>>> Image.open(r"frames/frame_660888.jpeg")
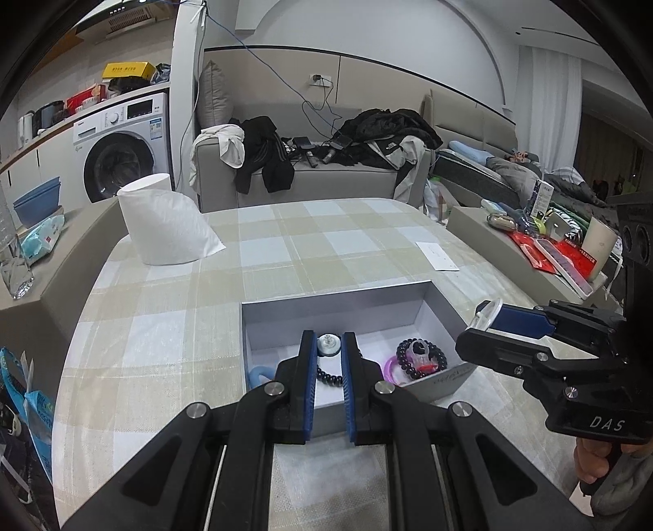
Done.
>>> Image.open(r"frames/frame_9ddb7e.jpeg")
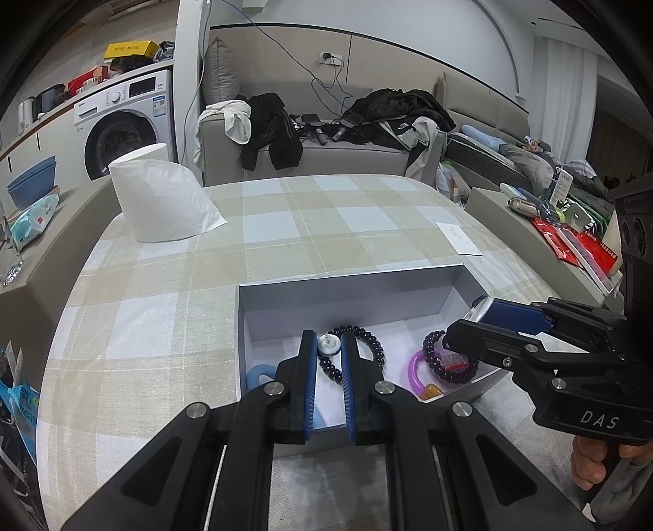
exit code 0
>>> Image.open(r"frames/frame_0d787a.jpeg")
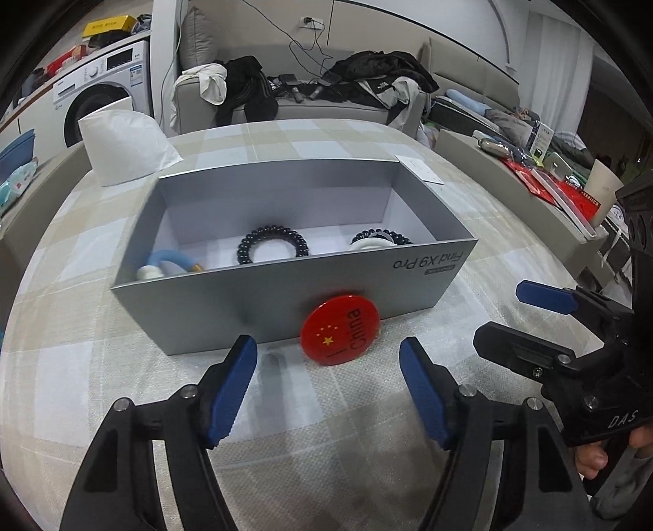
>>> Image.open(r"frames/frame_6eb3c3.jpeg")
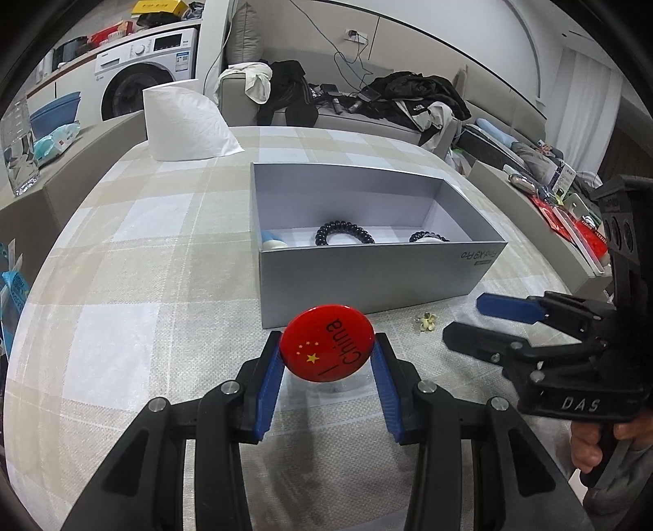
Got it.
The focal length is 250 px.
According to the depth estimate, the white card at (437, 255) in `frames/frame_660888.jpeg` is 40 cm from the camera.
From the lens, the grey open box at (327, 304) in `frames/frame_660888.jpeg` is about 21 cm away.
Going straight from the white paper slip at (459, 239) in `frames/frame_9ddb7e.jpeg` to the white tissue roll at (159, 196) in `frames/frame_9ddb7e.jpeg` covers 43 cm.
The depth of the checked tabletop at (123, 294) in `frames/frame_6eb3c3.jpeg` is 14 cm.
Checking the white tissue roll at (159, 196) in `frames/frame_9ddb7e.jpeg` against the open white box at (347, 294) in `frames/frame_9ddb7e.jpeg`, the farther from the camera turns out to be the white tissue roll.
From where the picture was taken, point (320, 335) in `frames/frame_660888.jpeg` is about 24 cm away.
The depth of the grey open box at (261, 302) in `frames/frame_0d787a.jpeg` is 11 cm.
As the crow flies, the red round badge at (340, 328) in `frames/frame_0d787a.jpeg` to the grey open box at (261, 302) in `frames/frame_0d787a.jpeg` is 4 cm.
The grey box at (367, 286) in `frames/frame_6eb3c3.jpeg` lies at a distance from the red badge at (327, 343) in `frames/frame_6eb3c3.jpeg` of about 5 cm.
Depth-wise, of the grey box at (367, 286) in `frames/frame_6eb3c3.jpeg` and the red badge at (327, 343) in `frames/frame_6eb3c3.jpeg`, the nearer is the red badge.
